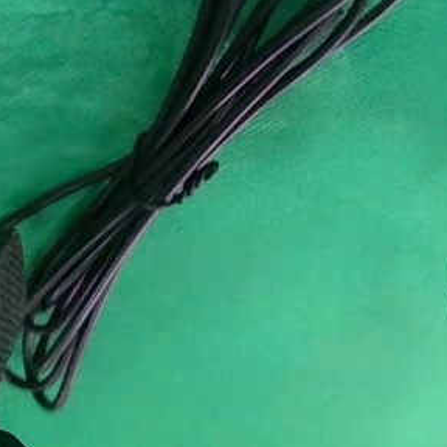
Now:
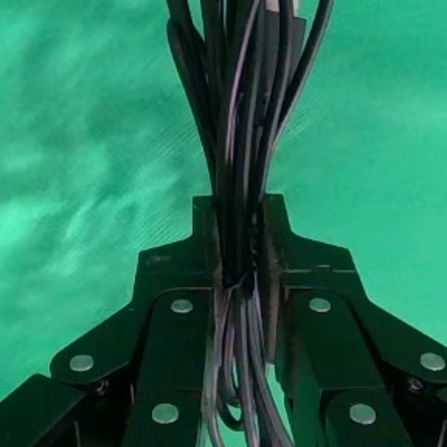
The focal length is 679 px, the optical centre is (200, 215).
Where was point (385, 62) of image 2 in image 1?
out of view
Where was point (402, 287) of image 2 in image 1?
out of view
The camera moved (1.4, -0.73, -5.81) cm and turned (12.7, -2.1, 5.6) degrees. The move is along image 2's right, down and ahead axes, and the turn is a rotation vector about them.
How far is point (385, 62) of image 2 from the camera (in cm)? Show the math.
Match in image 1: out of view, so can't triangulate
Estimated depth ≈ 23.1 cm
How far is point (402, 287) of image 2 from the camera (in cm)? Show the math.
Match in image 1: out of view, so can't triangulate
Estimated depth ≈ 25.6 cm
